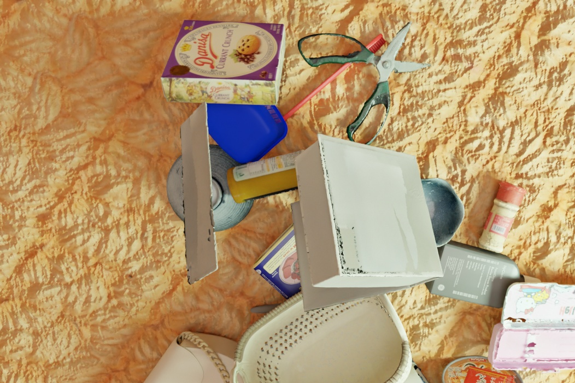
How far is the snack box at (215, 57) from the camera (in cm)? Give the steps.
Edge pixels: (166, 64), (283, 63)
Real span parallel to the image plane ≈ 16.1 cm
Span in the image = √((283 - 166)² + (64 - 63)²) = 117 px
Focal length ≈ 500 px
Distance from the camera = focal length × real span / span in the image = 500 × 16.1 / 117 = 68.8 cm
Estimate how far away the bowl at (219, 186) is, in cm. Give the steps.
Edge pixels: (210, 144), (240, 222)
Real span parallel to the image plane ≈ 12.4 cm
Span in the image = √((240 - 210)² + (222 - 144)²) = 84 px
Distance from the camera = focal length × real span / span in the image = 500 × 12.4 / 84 = 73.8 cm
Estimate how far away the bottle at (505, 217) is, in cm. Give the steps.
Edge pixels: (513, 184), (489, 250)
Real span parallel to the image plane ≈ 10.9 cm
Span in the image = √((513 - 489)² + (250 - 184)²) = 70 px
Distance from the camera = focal length × real span / span in the image = 500 × 10.9 / 70 = 77.9 cm
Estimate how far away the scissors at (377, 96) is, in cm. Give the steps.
Edge pixels: (309, 35), (370, 144)
Real span parallel to the image plane ≈ 18.5 cm
Span in the image = √((370 - 309)² + (144 - 35)²) = 125 px
Distance from the camera = focal length × real span / span in the image = 500 × 18.5 / 125 = 74.0 cm
